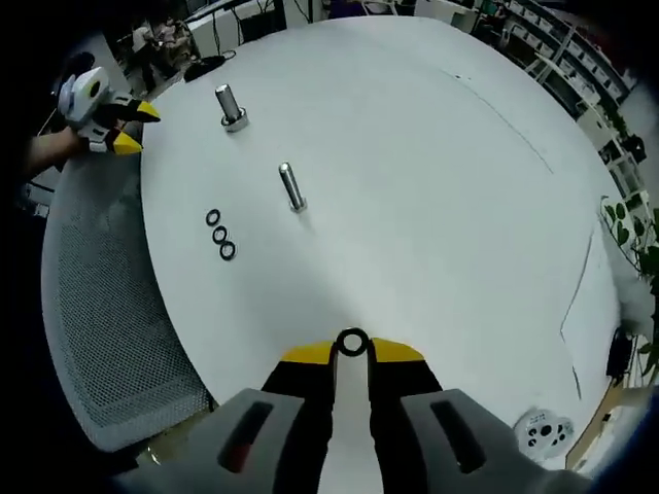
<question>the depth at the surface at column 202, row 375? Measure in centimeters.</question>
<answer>approx. 15.4 centimeters</answer>
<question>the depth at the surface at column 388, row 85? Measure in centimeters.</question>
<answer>approx. 26.9 centimeters</answer>
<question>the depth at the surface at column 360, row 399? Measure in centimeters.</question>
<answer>approx. 15.5 centimeters</answer>
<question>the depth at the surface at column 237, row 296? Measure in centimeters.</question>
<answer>approx. 18.0 centimeters</answer>
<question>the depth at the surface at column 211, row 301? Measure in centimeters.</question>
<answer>approx. 17.7 centimeters</answer>
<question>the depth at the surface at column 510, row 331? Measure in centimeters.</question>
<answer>approx. 17.0 centimeters</answer>
